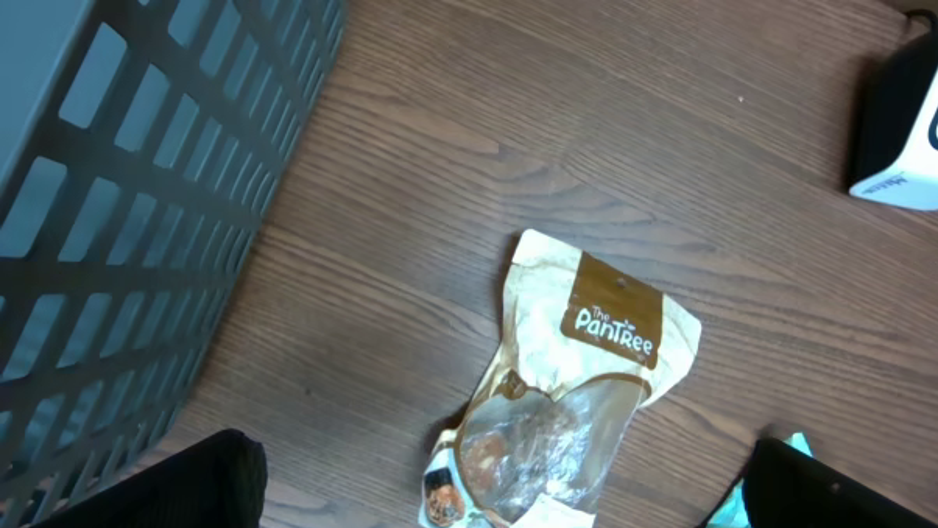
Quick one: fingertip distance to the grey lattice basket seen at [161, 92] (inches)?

6.4in

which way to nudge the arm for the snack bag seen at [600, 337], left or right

right

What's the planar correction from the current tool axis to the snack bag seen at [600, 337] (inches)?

right: 2.6in / down: 4.2in

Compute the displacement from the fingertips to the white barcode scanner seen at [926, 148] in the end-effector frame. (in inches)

right: 11.8in / up: 0.1in / forward: 11.3in

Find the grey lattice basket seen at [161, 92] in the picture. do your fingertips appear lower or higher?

lower

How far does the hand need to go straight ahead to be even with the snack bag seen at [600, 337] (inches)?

8.3in

